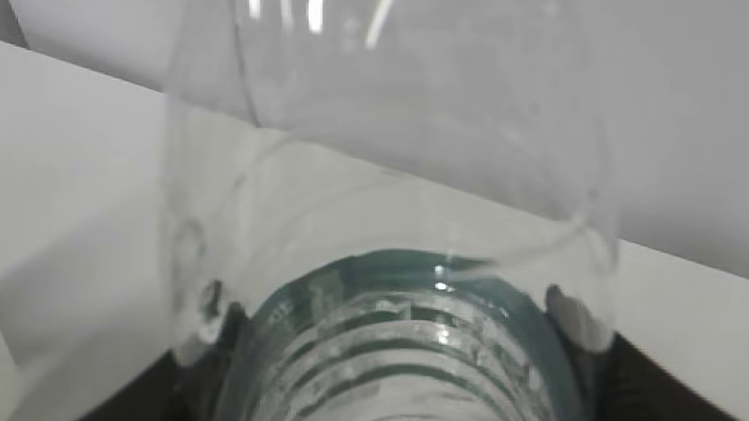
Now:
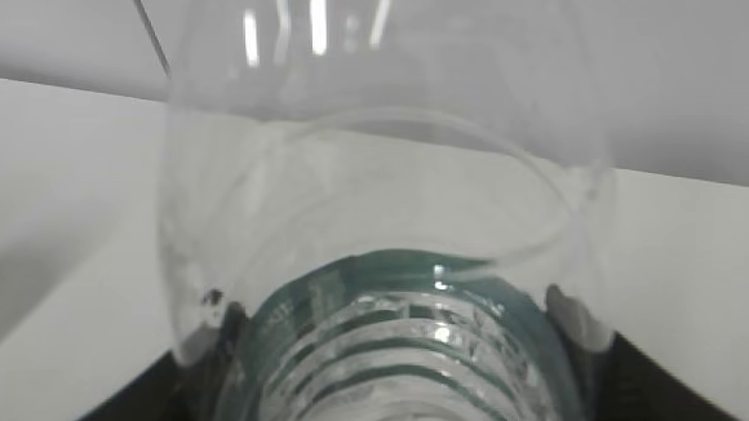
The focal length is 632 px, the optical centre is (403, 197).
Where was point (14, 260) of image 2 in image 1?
[71, 257]
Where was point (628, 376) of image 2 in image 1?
on the gripper
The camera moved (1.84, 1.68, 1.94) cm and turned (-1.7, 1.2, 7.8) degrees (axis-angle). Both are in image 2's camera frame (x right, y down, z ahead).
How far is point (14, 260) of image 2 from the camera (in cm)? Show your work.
Match in image 1: (71, 257)
Lens distortion: small
Without the rotation = (71, 257) rotated by (1.7, -1.2, -7.8) degrees = (65, 284)
Parallax in x = 65 - 14 = 51 px
Pixels from centre = 65 - 403 = -338 px
Depth = (focal length * move right - pixels from centre * move ahead) / parallax = (632 * 1.84 - (-338) * 1.94) / 51 = (1162.88 - (-655.72)) / 51 = 1818.6 / 51 = 35.7 cm
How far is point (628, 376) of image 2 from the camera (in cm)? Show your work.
Match in image 1: it moves with the camera, so can't triangulate
Depth ~ 8.8 cm
